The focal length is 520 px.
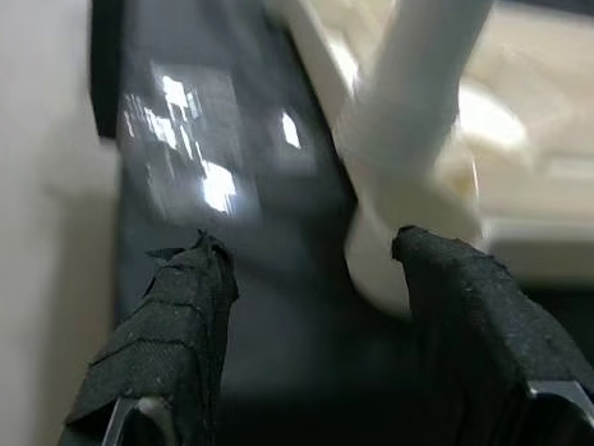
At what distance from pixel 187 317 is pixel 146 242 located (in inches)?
5.50

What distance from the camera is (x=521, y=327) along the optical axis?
0.07m

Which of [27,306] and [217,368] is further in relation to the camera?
[27,306]

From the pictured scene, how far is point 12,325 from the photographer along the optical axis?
83.5 centimetres

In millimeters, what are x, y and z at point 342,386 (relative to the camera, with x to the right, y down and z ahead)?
(15, 54, 174)

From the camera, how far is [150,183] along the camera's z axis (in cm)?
23.1

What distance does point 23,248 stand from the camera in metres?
0.88

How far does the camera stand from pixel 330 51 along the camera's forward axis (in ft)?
1.07

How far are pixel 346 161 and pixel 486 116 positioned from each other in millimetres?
143

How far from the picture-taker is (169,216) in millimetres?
216

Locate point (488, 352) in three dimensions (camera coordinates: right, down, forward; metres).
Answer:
(0.024, 0.016, 0.066)

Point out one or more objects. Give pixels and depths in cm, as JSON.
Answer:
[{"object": "leg", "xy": [443, 42], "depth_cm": 20.2}]

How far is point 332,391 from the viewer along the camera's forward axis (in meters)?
0.17

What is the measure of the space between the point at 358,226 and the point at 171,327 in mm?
160

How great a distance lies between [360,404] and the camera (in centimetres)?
17.5

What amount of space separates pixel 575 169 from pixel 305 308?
224 millimetres

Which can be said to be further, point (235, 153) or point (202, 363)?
point (235, 153)

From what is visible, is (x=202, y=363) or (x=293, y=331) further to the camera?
(x=293, y=331)
